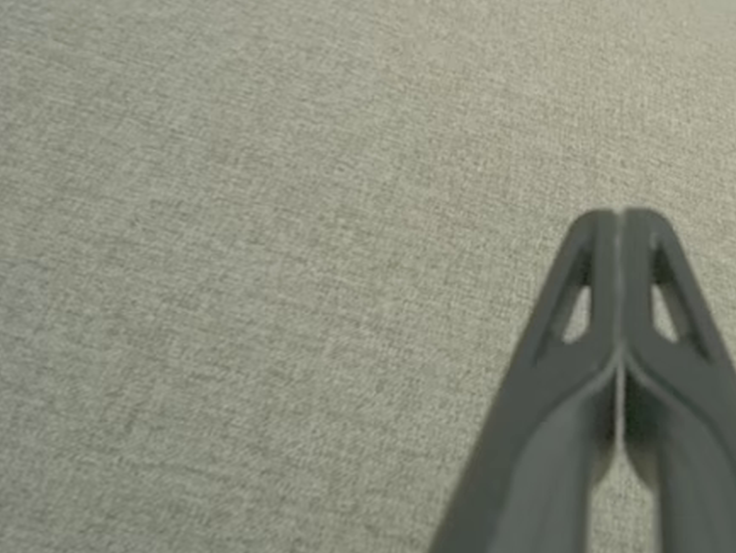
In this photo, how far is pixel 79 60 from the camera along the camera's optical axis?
240mm

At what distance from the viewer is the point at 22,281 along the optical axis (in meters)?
0.197

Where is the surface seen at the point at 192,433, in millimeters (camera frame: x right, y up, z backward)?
(-33, -31, -183)

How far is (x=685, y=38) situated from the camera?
32.2 cm

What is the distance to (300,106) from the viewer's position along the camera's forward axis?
242 mm

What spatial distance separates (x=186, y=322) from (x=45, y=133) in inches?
2.52

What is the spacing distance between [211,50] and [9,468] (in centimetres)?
12.7

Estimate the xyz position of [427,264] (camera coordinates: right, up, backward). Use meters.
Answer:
(0.016, 0.003, -0.215)

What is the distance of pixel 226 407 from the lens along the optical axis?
0.613ft

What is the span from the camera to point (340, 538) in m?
0.175

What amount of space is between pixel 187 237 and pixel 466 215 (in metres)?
0.069

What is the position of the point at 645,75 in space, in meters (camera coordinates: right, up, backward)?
(0.102, 0.074, -0.290)

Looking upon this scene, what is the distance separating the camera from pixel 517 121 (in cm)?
25.6

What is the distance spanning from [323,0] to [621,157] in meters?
0.112

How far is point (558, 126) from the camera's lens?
257 mm

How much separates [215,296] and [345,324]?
0.029 meters

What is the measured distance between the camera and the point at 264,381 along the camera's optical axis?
19.1 cm

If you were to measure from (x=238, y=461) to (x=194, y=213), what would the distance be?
0.063 m
